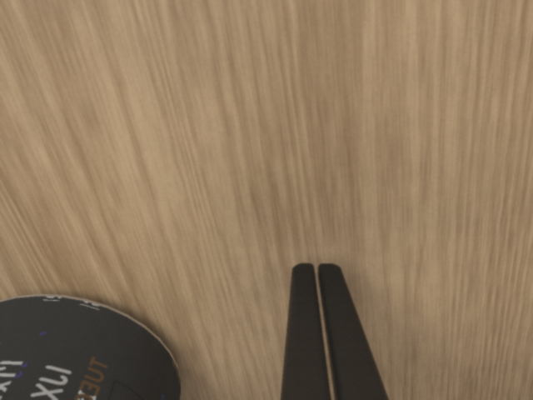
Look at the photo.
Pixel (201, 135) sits 10.3 centimeters from the camera.
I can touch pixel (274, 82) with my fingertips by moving 1.2 centimeters to the left, 4.9 centimeters up and 0.7 centimeters forward.
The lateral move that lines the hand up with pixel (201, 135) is 3.0 centimeters to the left.
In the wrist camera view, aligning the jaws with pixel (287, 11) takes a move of 0.9 centimeters to the left and 6.5 centimeters up.
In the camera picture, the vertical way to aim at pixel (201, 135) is up.
